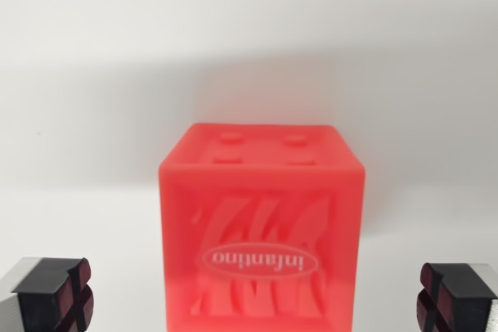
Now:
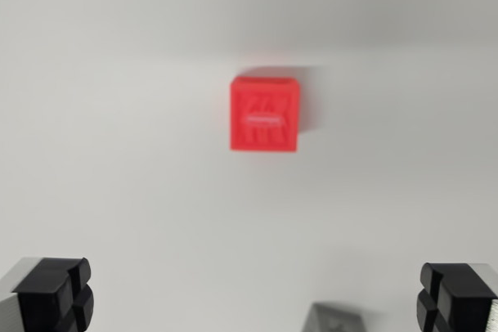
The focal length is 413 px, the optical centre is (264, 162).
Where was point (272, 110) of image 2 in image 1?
[284, 237]
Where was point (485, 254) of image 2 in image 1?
out of view
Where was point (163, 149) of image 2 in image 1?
hidden
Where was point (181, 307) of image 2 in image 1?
out of view
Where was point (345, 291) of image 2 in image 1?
out of view
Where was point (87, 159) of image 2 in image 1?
out of view
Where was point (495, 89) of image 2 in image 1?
out of view
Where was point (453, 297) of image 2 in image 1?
on the gripper
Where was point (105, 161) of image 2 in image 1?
out of view
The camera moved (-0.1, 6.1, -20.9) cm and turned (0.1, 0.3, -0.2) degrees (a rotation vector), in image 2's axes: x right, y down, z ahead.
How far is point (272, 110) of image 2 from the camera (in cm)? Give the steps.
Same point in image 1: (284, 237)
Lens distortion: small
With the camera's turn undone = (284, 237) rotated by (-0.1, -0.3, 0.2) degrees = (282, 238)
Shift in y = 238 - 110 = 128 px
Pixels from centre = 238 - 162 = 76 px
Depth = (focal length × move down - pixels from centre × move ahead) / shift = (413 × 6.1 - 76 × (-20.9)) / 128 = (2519.3 - (-1588.4)) / 128 = 4107.7 / 128 = 32.1 cm
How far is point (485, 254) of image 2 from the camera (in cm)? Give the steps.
Same point in image 1: out of view, so can't triangulate
Depth by eye ≈ 41.4 cm
